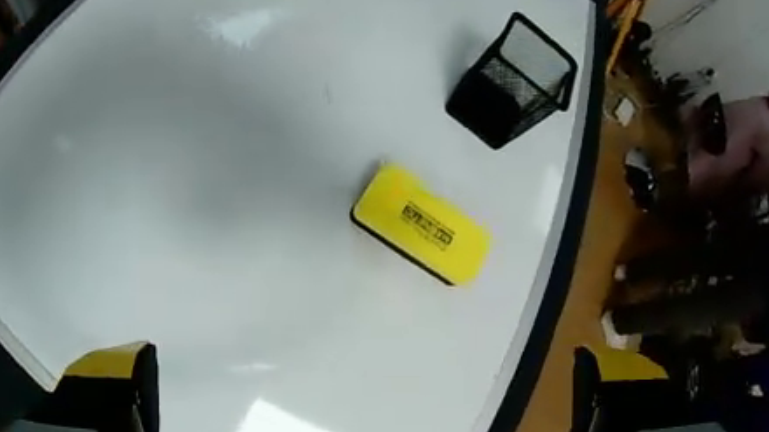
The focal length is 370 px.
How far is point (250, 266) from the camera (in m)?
0.259
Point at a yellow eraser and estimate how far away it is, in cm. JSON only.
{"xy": [416, 222], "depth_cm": 27.7}
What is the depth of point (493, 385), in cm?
28.0
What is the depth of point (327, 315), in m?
0.264
